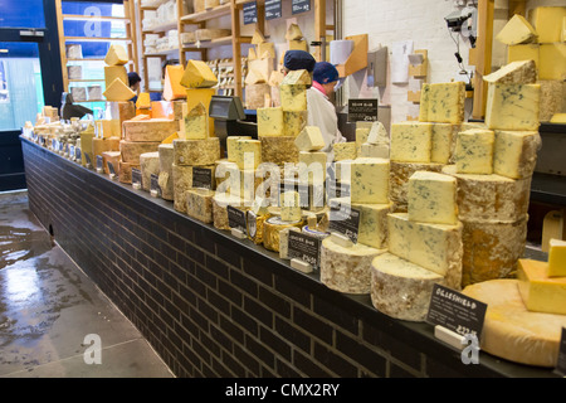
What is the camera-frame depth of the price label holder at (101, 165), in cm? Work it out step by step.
Edges: (98, 154), (101, 172)
True span across the line of sight ≈ 13.4 cm
Span in pixels = √((101 - 98)² + (172 - 154)²) = 18 px
Focal length ≈ 520 px
Distance from the camera = focal length × true span / span in pixels = 520 × 13.4 / 18 = 387.1 cm
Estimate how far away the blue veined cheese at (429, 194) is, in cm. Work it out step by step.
Edges: (432, 171), (432, 224)
True span across the line of sight ≈ 13.3 cm
Span in pixels = 224 - 171 = 53 px
Distance from the camera = focal length × true span / span in pixels = 520 × 13.3 / 53 = 130.5 cm
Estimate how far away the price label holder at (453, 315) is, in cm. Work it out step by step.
Edges: (429, 302), (484, 322)
True span across the line of sight ≈ 13.3 cm
Span in pixels = √((484 - 429)² + (322 - 302)²) = 59 px
Distance from the camera = focal length × true span / span in pixels = 520 × 13.3 / 59 = 117.2 cm
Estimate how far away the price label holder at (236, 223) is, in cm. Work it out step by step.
Edges: (235, 206), (239, 236)
True span across the line of sight ≈ 12.2 cm
Span in pixels = √((239 - 235)² + (236 - 206)²) = 30 px
Distance from the camera = focal length × true span / span in pixels = 520 × 12.2 / 30 = 211.5 cm
